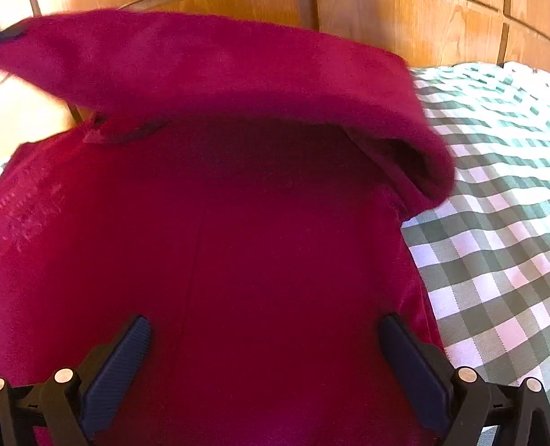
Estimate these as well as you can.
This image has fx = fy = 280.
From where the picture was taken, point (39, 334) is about 9.9 centimeters away.
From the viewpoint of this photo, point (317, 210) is 13.6 centimeters away.
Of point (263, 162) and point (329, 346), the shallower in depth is point (329, 346).
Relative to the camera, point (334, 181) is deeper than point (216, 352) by 5.0 centimeters.
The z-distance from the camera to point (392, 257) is 11.6 centimeters.
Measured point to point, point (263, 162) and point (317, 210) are 4.6 centimeters apart.
